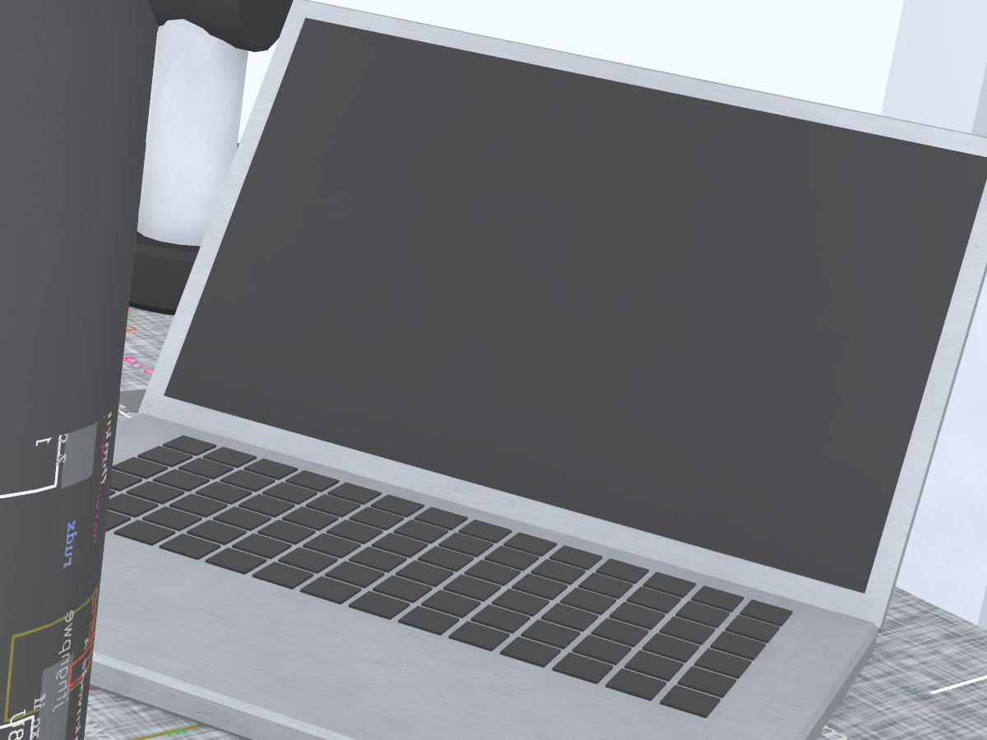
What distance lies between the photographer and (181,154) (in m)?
1.06

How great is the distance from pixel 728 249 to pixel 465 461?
0.14 m

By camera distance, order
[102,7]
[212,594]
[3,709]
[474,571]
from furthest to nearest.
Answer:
[474,571], [212,594], [3,709], [102,7]

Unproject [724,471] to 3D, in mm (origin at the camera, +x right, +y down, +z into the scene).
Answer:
(90, 39, 797)

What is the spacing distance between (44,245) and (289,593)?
1.119 ft

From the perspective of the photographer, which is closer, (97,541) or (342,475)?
(97,541)

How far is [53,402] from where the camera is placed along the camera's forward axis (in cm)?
39.6

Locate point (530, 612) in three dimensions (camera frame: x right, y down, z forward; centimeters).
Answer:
(1.3, 8.5, 72.3)

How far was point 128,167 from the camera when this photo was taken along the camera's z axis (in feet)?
1.31

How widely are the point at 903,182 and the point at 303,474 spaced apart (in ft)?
0.87

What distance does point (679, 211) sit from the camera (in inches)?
32.82

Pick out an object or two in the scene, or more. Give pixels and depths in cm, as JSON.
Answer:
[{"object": "laptop", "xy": [536, 401], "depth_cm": 82.6}]

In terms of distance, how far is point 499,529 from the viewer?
79.8cm

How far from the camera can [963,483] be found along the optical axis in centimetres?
262.5

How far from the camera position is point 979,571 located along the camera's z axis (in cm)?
261.7

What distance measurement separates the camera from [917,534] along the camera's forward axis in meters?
2.69

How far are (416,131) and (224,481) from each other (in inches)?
7.01

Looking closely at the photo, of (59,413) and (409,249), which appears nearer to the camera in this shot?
(59,413)
